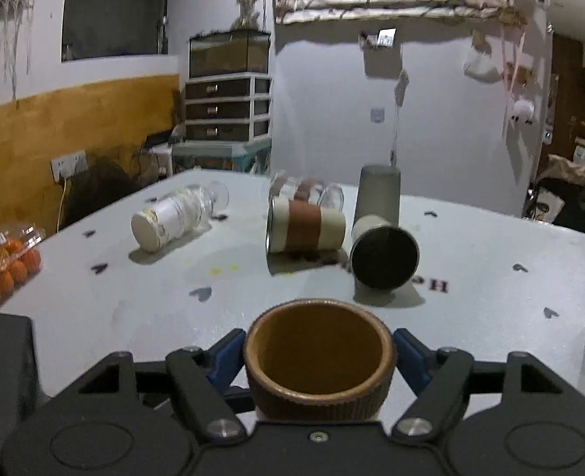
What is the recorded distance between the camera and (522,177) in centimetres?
104.6

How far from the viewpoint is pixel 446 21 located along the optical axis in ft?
3.047

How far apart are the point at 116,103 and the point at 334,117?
96.7 cm

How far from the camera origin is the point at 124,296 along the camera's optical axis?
375 mm

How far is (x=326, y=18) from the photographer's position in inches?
42.59

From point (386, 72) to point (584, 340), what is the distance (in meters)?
1.165

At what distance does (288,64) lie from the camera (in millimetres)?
1272

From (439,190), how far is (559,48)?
9.027ft

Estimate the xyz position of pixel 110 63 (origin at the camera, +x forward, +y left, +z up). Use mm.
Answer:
(1112, 812, 766)

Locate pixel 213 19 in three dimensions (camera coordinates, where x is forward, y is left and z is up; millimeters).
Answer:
(1295, 409, 1064)

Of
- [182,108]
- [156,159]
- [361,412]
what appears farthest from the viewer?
[182,108]

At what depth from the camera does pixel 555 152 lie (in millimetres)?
2413

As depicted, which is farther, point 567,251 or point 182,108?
point 182,108

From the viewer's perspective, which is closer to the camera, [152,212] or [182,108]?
[152,212]

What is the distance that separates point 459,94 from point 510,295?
988 mm

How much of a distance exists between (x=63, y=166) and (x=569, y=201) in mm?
2003

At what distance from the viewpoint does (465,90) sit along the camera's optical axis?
1.020 meters

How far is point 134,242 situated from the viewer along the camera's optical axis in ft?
1.678

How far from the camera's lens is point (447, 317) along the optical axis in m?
0.332

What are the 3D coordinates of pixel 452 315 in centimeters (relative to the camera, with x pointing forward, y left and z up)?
(33.3, -18.3, -8.8)

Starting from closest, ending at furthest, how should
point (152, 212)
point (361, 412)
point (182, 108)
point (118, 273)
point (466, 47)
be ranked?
point (361, 412)
point (118, 273)
point (152, 212)
point (466, 47)
point (182, 108)

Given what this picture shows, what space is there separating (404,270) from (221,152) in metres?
1.015

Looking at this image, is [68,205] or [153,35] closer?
[68,205]
